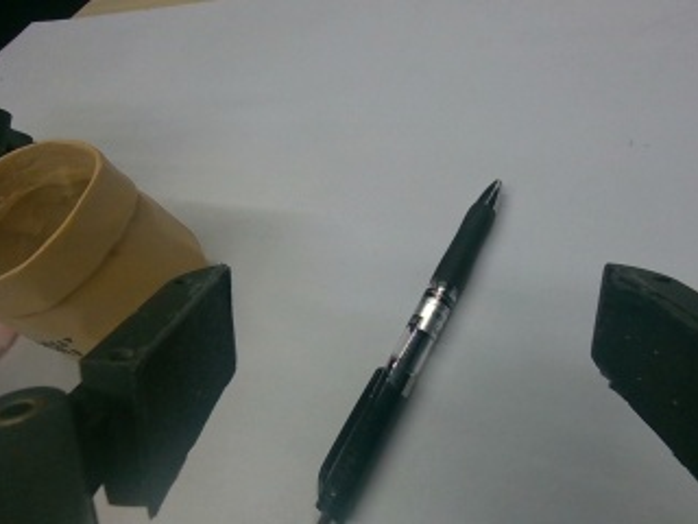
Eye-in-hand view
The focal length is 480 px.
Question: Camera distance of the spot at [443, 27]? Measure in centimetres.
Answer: 27.8cm

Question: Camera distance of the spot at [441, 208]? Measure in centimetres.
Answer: 20.2cm

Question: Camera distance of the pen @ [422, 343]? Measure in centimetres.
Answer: 16.2cm

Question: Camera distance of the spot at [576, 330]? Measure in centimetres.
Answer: 15.3cm

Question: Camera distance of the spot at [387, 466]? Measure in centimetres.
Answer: 15.0cm

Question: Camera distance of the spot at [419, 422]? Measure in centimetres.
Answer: 15.4cm

